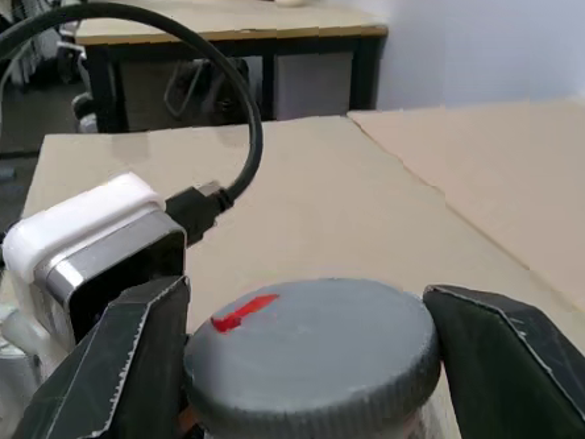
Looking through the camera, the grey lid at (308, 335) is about 9 centimeters away.
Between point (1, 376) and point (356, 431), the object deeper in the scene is point (1, 376).
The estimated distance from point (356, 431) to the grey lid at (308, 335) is 2 centimeters.
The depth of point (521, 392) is 7 centimeters.
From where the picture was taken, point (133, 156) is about 60 centimeters away.
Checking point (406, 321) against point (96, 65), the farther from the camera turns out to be point (96, 65).
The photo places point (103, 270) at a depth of 13 centimeters.
